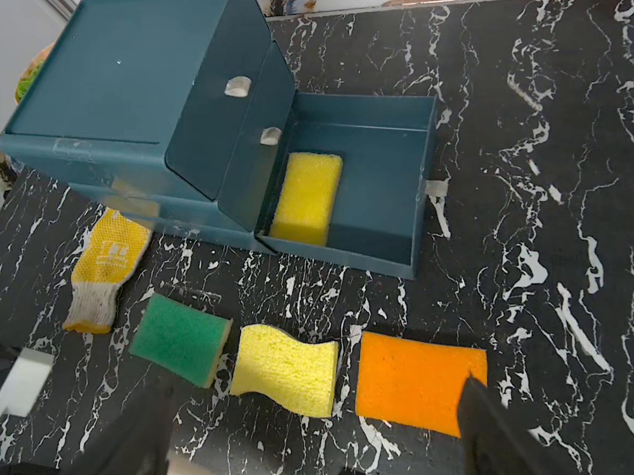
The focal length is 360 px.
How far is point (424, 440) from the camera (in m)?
0.335
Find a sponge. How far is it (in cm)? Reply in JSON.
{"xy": [308, 192], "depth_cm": 45.1}
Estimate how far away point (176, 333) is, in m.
0.433
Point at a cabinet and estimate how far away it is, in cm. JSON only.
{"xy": [116, 74], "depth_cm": 32.5}
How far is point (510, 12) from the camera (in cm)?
49.6
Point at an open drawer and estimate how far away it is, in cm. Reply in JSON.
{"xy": [380, 188], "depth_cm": 44.7}
